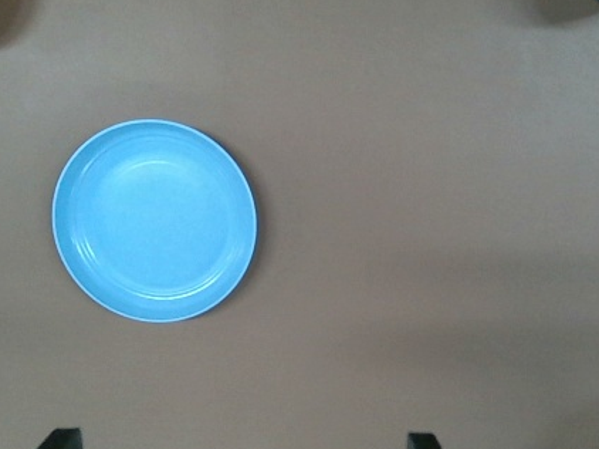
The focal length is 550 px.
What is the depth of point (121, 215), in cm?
54.8
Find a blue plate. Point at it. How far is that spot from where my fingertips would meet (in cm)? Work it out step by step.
Where the fingertips would meet: pixel (249, 445), depth ≈ 16.4 cm
Blue plate: pixel (155, 215), depth ≈ 54.8 cm
Forward = object depth − fingertip depth = 54.8 − 16.4 = 38.4 cm
Right of the fingertips ≈ -11.9 cm
Down from the fingertips ≈ -9.0 cm
Straight-line distance = √(forward² + right² + down²) = √(38.4² + (-11.9)² + (-9.0)²) = 41.2 cm
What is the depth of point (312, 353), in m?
0.58
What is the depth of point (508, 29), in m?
0.51
